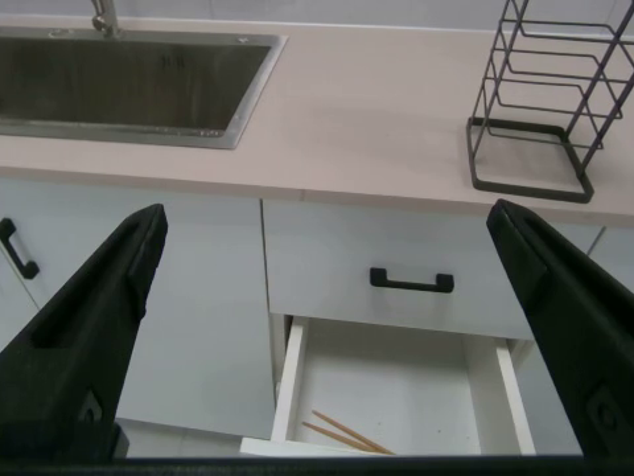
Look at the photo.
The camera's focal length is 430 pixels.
The 3D distance between the spot at (27, 95) and the drawer at (407, 397) comes to 0.95 metres.
Relative to the camera, the drawer at (407, 397) sits at a depth of 0.70 metres.
From the viewpoint of this photo, the spot at (176, 187) is 0.46 metres away.
Comparing the spot at (573, 134) with the spot at (616, 314), the nearer to the camera is the spot at (616, 314).
The spot at (628, 307) lies at roughly 0.09 metres from the camera.
Of the spot at (27, 95) and the spot at (432, 324), the camera is closer to the spot at (432, 324).
In camera coordinates, the spot at (188, 249) has a depth of 0.53 metres.
